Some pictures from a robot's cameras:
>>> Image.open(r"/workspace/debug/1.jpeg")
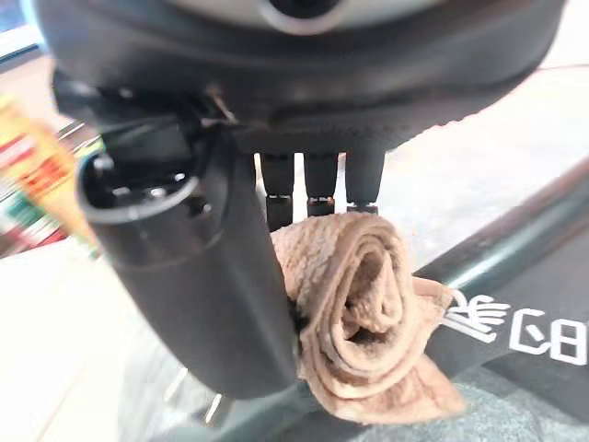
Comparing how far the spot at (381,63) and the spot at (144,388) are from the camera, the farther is the spot at (144,388).
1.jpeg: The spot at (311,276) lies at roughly 3.7 inches from the camera.
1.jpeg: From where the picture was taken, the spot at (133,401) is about 8.3 inches away.
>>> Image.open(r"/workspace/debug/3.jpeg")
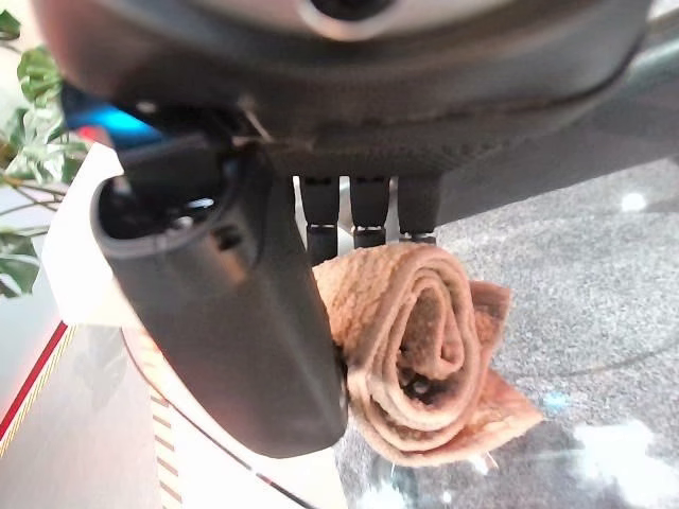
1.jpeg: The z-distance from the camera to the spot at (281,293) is 3.3 inches.
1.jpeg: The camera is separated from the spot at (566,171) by 7.3 inches.
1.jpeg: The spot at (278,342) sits 3.3 inches from the camera.
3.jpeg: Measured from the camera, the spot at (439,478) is 17.5 inches away.
